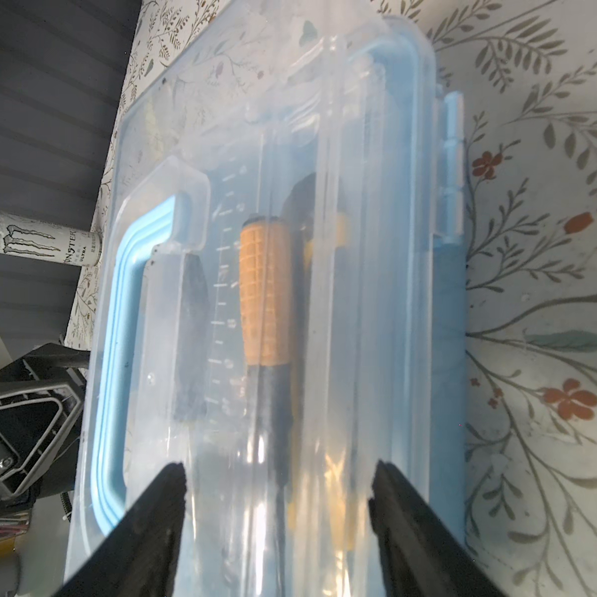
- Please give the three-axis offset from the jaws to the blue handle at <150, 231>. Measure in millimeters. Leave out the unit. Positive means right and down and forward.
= -52, -46, 73
